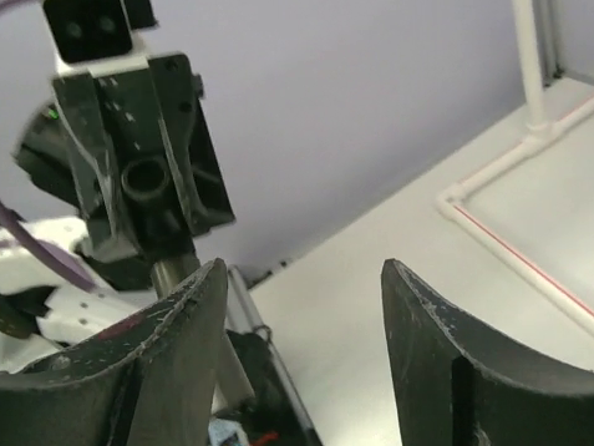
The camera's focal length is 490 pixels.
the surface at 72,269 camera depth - 44.1 centimetres.
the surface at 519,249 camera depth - 66.3 centimetres.
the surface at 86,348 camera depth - 8.5 centimetres.
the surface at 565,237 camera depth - 64.5 centimetres.
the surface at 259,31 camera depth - 70.9 centimetres.
